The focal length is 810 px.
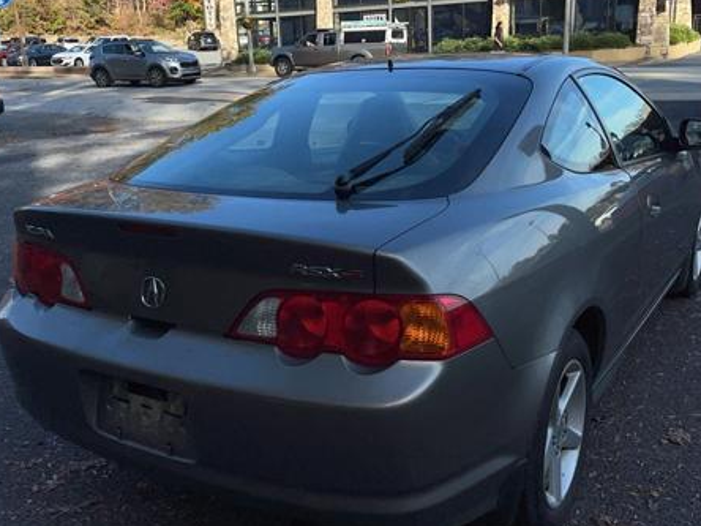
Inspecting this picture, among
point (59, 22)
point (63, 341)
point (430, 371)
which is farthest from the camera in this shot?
point (59, 22)

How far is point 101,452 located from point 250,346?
29.1 inches

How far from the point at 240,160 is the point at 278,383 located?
119cm

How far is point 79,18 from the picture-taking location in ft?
228

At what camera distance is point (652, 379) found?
4.01 m

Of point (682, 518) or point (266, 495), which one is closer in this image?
point (266, 495)

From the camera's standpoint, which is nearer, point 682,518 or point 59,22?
point 682,518

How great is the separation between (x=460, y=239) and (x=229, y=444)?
86 cm

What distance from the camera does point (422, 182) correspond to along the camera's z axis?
2.61 metres

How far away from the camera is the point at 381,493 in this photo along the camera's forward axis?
2.13 m

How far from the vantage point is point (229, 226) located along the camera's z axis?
2.30 m

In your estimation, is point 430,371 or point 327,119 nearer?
point 430,371

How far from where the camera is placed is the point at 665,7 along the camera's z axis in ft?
116

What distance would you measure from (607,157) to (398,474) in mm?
1848

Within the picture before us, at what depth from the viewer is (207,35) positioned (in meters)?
46.7

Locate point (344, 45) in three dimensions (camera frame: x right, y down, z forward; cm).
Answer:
(-22, -842, 3148)

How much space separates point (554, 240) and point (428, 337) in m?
0.73

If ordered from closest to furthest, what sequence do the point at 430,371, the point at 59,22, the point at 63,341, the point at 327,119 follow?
the point at 430,371 → the point at 63,341 → the point at 327,119 → the point at 59,22

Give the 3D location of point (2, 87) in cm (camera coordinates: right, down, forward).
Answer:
(-1335, -672, 3096)

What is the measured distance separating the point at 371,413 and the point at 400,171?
0.97 meters

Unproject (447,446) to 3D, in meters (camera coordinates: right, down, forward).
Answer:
(0.26, 0.48, 2.15)

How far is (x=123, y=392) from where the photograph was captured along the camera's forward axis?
2.45m

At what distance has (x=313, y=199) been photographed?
100 inches
